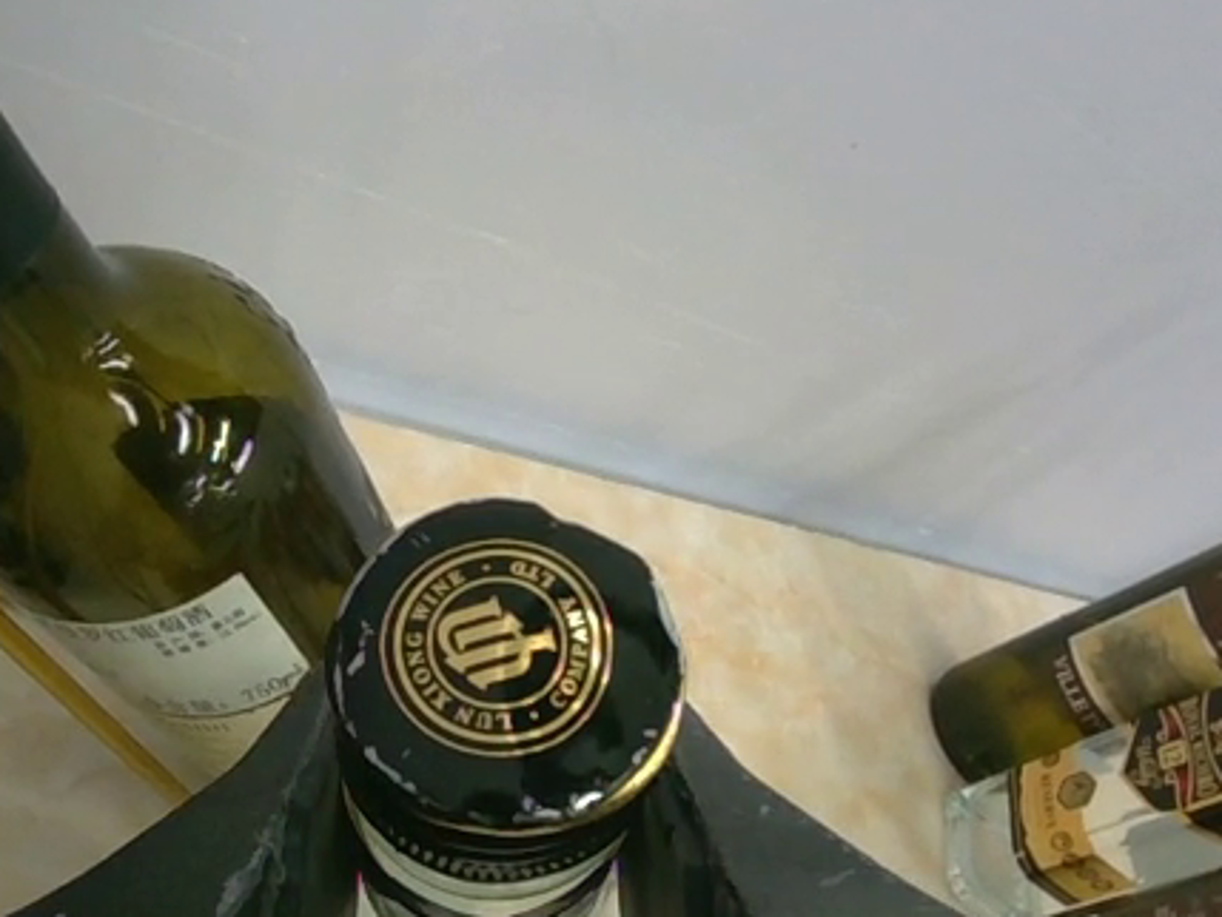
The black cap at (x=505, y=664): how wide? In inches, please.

~1.2in.

